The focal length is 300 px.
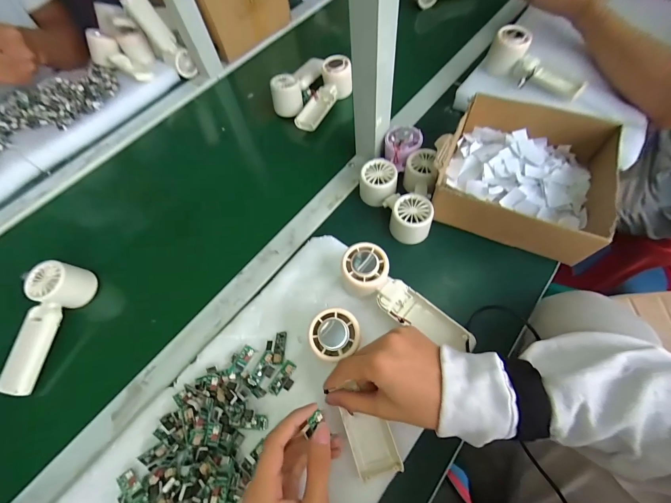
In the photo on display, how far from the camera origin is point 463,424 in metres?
0.246

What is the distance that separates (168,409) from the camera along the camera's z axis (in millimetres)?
340

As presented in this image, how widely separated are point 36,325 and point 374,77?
53.5 cm

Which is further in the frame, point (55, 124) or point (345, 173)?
point (55, 124)

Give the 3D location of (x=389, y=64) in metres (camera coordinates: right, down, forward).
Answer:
(0.068, -0.235, 0.378)

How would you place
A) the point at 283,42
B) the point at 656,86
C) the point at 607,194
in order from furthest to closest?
the point at 283,42 > the point at 656,86 > the point at 607,194

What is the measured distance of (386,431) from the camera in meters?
0.301

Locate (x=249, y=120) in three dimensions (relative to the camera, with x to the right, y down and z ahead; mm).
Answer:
(-221, -338, 776)

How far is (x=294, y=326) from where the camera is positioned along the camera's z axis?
378 mm

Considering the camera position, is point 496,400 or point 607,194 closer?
point 496,400

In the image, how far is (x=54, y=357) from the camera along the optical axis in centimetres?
40.0

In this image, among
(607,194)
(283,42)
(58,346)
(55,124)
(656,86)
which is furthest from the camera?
(283,42)

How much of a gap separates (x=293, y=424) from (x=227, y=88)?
717mm

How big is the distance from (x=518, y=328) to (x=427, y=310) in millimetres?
98

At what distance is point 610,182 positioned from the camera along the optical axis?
37.5 cm

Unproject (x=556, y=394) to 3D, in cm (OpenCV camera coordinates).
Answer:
(17.4, 11.3, 23.6)

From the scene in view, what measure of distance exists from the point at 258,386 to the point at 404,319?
0.184m

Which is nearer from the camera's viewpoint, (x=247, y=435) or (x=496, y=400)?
(x=496, y=400)

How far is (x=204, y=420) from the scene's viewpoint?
0.323 m

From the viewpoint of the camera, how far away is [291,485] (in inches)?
10.93

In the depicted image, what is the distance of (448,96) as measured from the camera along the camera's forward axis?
0.552 m

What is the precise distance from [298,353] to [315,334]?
62 millimetres

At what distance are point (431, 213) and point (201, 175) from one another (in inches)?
26.39
